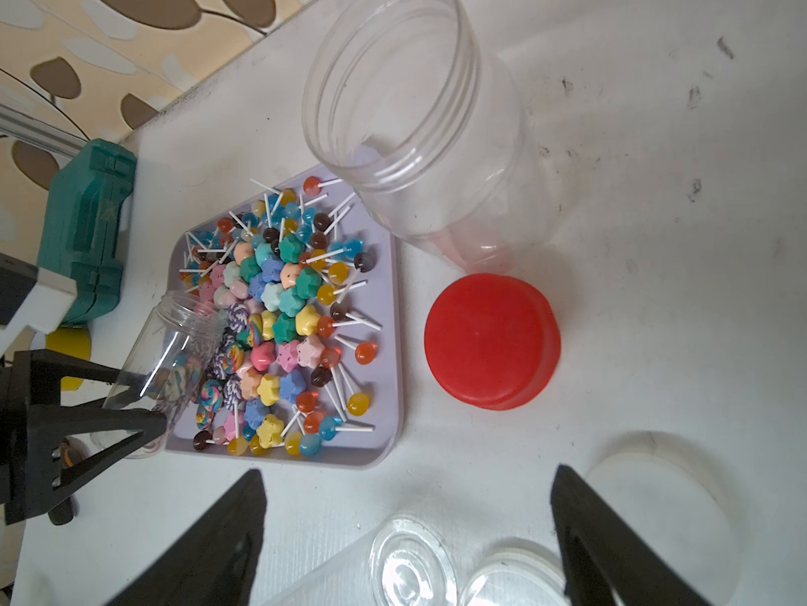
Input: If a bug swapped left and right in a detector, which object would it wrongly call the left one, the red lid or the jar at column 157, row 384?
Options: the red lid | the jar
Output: the red lid
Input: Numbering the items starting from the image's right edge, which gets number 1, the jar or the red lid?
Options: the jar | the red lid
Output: the red lid
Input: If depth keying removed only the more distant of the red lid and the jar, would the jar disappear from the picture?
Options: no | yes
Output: yes
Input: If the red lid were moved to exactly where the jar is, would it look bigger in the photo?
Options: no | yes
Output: no
